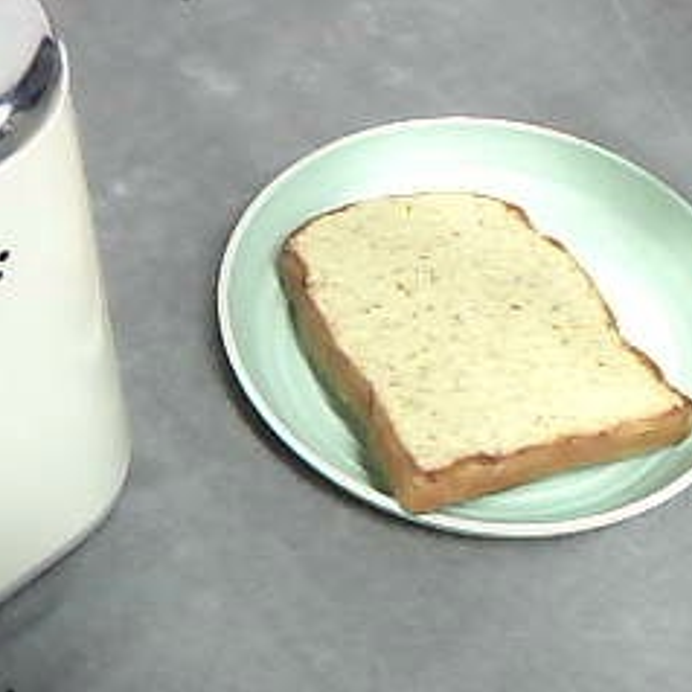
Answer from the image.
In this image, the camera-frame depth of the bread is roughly 47.5cm.
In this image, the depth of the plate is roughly 52.8cm.
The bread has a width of 11.0cm.
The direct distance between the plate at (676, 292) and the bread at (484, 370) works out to 9.9cm.
